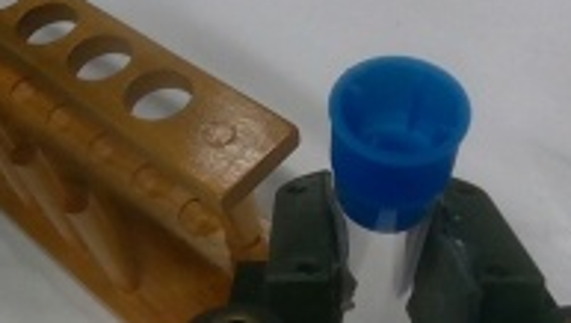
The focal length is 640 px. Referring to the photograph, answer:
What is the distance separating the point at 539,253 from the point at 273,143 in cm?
13.4

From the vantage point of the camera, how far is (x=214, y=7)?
37.5cm

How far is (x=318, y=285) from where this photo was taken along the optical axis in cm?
7.4

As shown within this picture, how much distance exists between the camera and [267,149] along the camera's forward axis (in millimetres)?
195

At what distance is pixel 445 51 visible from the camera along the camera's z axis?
0.340 m

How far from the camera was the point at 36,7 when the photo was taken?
0.803 feet

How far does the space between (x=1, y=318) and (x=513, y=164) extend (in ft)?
0.754

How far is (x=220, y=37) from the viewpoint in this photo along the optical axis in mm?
359

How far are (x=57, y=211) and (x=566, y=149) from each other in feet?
0.725

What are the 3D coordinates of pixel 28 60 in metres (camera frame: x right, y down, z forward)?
(-0.089, -0.035, 0.228)

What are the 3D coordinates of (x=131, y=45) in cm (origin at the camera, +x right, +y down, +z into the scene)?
(-5.3, -4.0, 22.7)

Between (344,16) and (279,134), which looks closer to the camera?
(279,134)

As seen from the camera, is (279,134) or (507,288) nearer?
(507,288)

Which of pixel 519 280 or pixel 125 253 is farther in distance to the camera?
pixel 125 253

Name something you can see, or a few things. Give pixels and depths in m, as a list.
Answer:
- blue cap [397,137]: 0.073 m

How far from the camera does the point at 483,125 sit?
1.003 feet

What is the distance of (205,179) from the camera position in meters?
0.190

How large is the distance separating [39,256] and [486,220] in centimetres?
23.6
